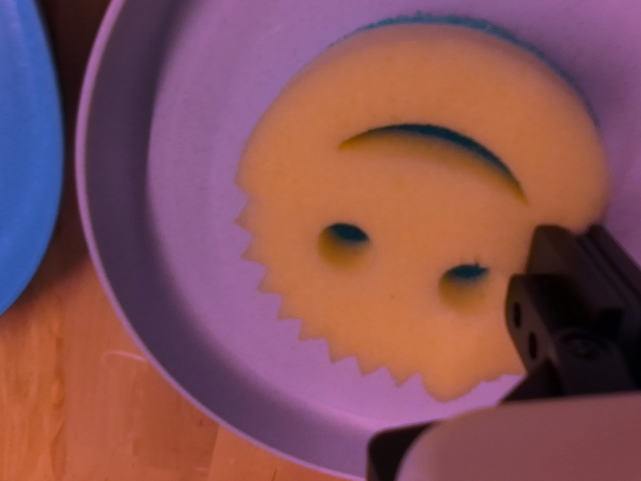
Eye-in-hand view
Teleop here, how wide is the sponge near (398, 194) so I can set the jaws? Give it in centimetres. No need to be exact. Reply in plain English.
Close to 8 cm.
